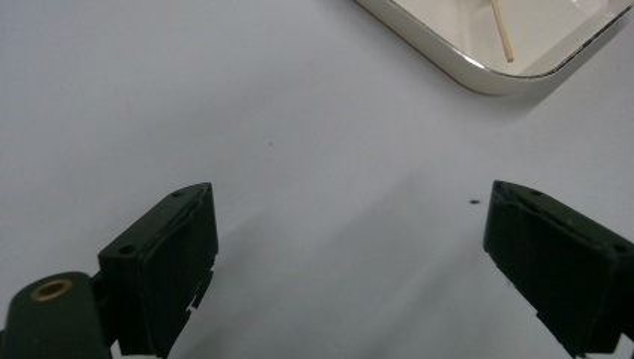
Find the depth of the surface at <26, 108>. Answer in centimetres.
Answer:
13.3 centimetres
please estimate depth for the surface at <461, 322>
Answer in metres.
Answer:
0.109 metres
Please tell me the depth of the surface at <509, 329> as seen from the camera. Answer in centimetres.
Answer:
10.9 centimetres
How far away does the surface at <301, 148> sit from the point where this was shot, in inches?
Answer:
5.3 inches
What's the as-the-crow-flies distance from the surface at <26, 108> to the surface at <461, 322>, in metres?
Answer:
0.188 metres
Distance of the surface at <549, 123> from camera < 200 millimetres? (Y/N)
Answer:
Y
